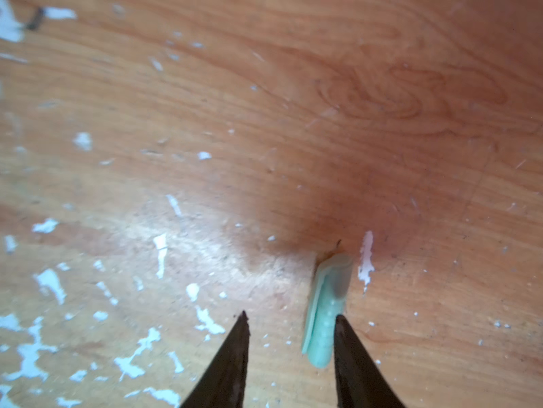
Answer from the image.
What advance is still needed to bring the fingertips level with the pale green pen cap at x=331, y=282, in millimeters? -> 22 millimeters
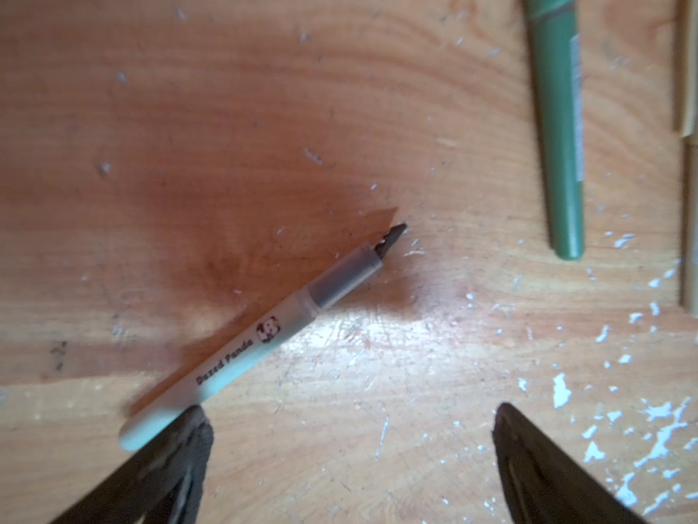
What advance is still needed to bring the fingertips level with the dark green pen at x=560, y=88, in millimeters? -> 45 millimeters
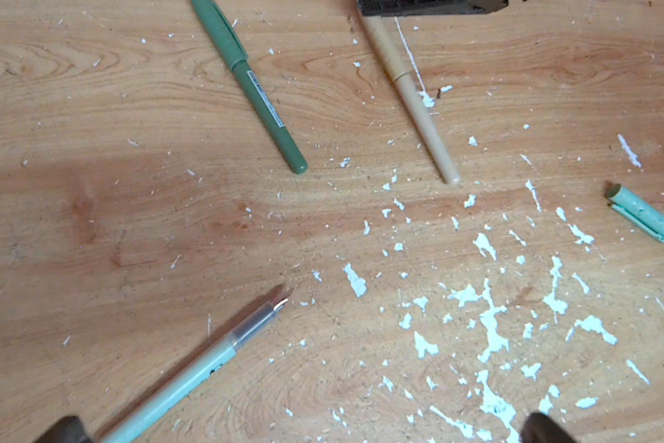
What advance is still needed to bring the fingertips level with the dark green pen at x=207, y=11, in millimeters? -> 262 millimeters
